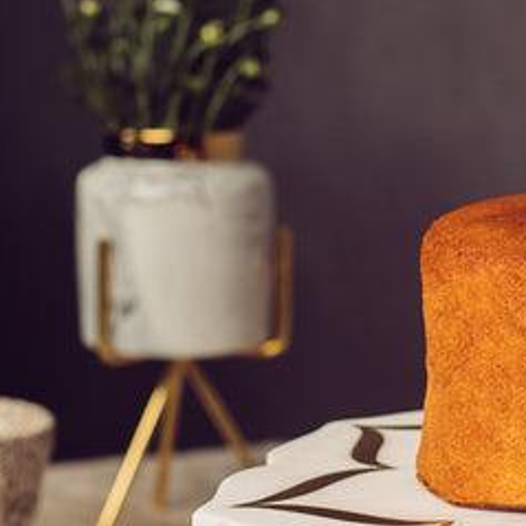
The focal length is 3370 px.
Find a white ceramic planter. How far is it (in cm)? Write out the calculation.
Pixel: (177, 256)
Endpoints: (126, 159), (227, 353)
Span in the image = √((227 − 126)² + (353 − 159)²) = 219 px
Physical span ≈ 11.0 cm
Distance from the camera = focal length × physical span / span in the image = 3370 × 11.0 / 219 = 169.3 cm
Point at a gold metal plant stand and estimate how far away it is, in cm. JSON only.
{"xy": [174, 390], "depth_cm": 176.7}
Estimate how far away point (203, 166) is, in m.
1.70
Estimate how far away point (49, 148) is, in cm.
238.7
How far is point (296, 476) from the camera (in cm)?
123.9
